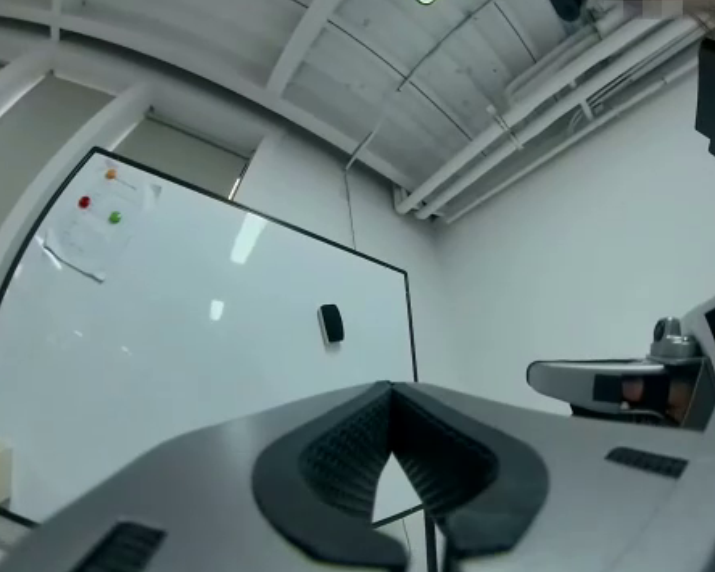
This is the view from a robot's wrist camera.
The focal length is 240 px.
[request] Locate the eraser with one point. Return JSON.
[reply] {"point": [330, 326]}
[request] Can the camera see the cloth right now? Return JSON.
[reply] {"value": false}
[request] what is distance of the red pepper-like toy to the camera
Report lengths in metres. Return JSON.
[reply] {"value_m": null}
[request] Tell me how far into the scene point x=306, y=92 sits, measured from the camera. Report lengths in metres. Return JSON.
[reply] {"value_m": 1.33}
[request] Checking: how far is point x=284, y=207 from my camera right now? Report lengths in metres. Return JSON.
[reply] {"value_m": 1.20}
